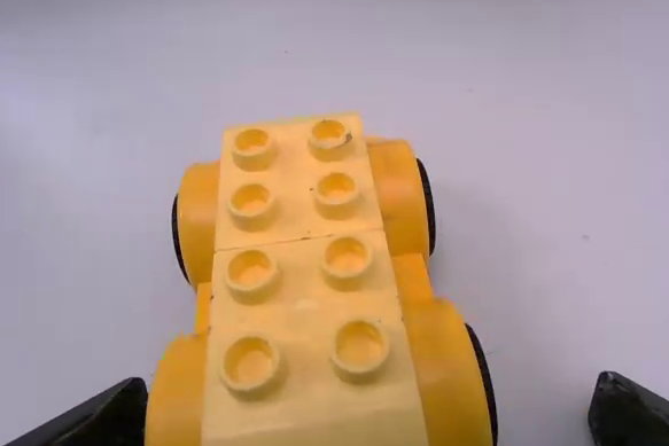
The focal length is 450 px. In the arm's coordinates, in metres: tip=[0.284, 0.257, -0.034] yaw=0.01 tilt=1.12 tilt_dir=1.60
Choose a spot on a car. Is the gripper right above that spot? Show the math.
Car: at (304, 290)
Going straight down, the gripper lands at: (371, 401)
Error right in the picture: about -0.010 m
Error up in the picture: about 0.008 m
Picture right, in the arm's axes = (cos(yaw), sin(yaw)) = (cos(0.01), sin(0.01)) = (1.000, 0.010)
Picture up, in the arm's axes = (-sin(yaw), cos(yaw)) = (-0.010, 1.000)
Move = error right * picture right + error up * picture up = -0.010 * (1.000, 0.010) + 0.008 * (-0.010, 1.000) = (-0.010, 0.008) m
Target = tip + move = (0.284, 0.257) + (-0.010, 0.008) = (0.274, 0.265) m
Distance to move = sqrt((-0.010)^2 + 0.008^2) = 0.013 m
Lined up (within 0.02 m)? 0.013 < 0.02, so yes
